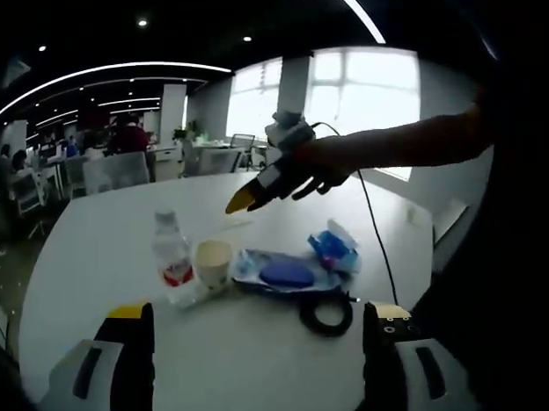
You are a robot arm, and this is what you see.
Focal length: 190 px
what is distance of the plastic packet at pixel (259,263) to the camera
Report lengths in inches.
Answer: 15.1 in
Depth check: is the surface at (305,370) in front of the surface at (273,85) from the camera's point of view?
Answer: yes
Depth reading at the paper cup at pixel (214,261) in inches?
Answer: 11.0 in
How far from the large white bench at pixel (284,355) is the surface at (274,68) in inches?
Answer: 151.7 in
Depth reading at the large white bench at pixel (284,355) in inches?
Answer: 8.3 in
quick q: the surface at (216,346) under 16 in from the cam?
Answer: yes
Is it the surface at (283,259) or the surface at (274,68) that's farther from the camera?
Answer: the surface at (274,68)
